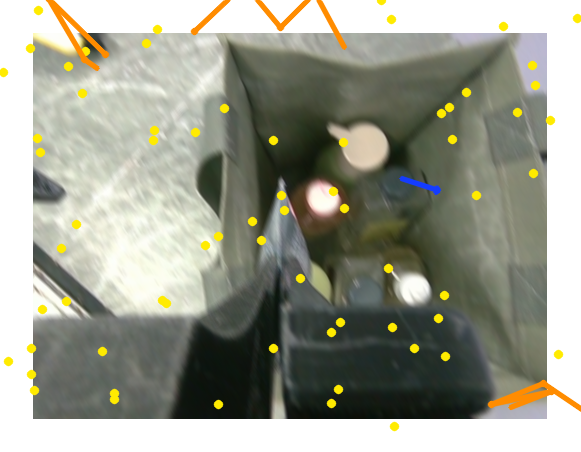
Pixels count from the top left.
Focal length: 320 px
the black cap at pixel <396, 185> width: 3 centimetres.
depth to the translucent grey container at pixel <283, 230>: 14 centimetres.
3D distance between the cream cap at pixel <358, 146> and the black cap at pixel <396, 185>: 6 centimetres.
